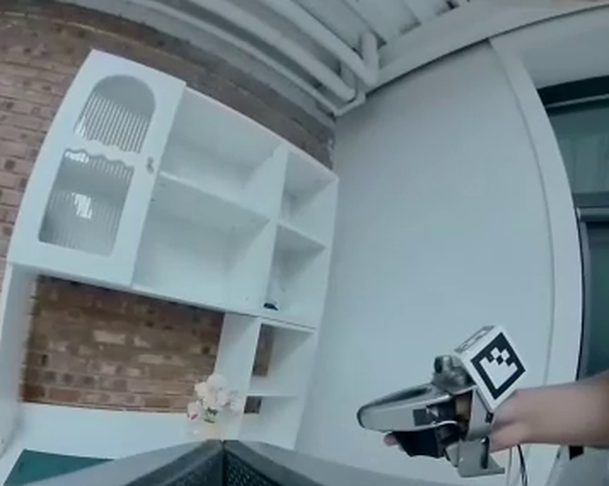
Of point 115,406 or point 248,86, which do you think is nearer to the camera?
point 115,406

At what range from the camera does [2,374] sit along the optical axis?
271 millimetres

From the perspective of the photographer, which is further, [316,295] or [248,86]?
[248,86]

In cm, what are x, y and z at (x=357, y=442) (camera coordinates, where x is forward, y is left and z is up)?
(98.2, -30.2, -86.7)

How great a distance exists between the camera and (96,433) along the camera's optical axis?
0.486 meters

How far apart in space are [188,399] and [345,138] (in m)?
1.759

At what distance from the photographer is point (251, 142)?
3.231 feet

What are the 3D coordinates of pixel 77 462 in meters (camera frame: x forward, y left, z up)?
(0.275, 0.472, -0.468)

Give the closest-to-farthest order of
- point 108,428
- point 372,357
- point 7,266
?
1. point 7,266
2. point 108,428
3. point 372,357

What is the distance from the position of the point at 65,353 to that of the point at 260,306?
0.695m

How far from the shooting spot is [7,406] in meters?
0.275

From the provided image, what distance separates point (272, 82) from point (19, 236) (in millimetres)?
1533

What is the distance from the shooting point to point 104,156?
525 millimetres

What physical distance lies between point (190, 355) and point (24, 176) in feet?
3.052

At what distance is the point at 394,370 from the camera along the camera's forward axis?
1048mm

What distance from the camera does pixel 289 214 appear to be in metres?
1.282

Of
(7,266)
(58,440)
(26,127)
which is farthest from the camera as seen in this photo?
(26,127)

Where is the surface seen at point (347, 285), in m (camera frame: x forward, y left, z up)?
(1.384, -0.226, -0.215)

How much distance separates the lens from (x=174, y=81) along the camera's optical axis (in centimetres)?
70.3

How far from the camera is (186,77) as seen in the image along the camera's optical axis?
1.115 metres

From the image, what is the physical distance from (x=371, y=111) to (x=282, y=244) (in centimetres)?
114.7

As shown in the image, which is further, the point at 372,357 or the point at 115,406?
the point at 372,357

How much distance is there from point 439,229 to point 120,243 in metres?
1.206
